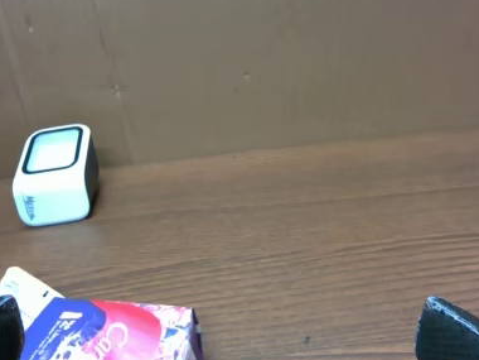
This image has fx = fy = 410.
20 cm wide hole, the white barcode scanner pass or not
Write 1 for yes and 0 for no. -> 1
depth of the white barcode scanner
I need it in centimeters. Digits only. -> 50.5
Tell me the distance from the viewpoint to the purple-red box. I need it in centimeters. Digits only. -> 25.2
